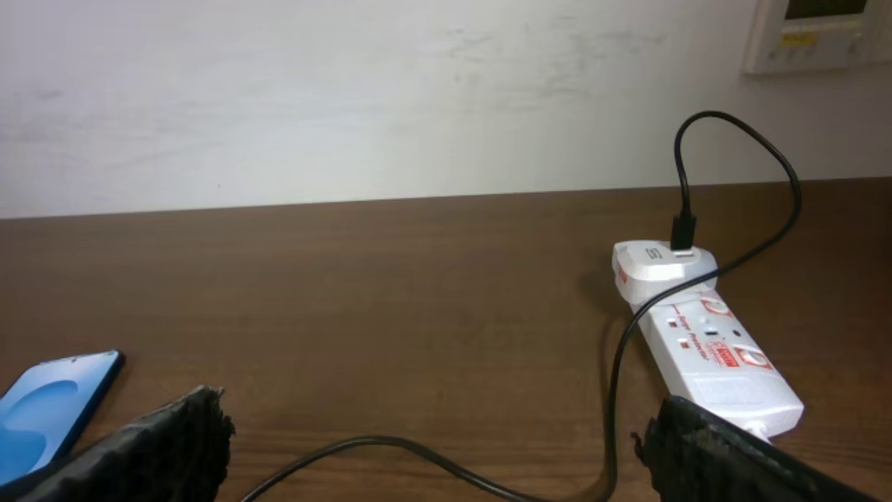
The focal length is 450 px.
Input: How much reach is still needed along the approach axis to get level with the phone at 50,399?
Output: 18.5 centimeters in the pointing direction.
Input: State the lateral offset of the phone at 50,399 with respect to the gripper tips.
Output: About 29.5 centimeters to the left, I think.
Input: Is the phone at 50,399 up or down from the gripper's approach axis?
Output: Shift down.
